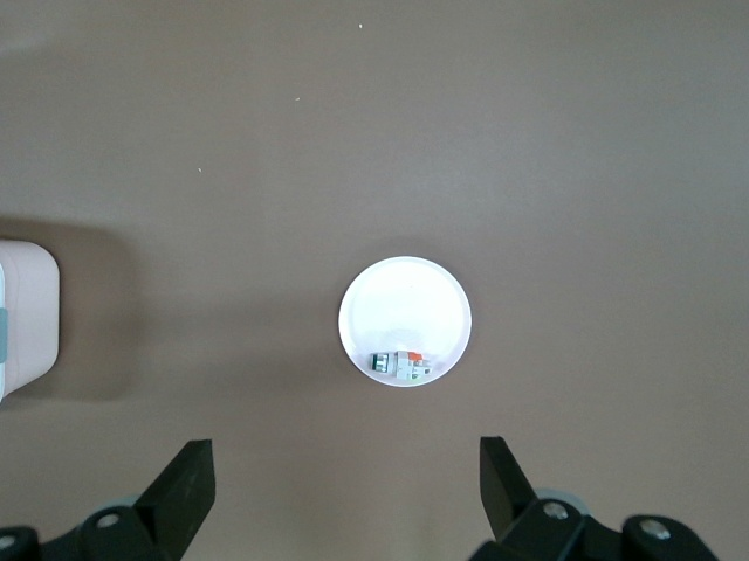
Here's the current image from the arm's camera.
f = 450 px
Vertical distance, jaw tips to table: 0.483 m
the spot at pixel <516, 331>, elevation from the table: 0.000 m
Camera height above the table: 0.639 m
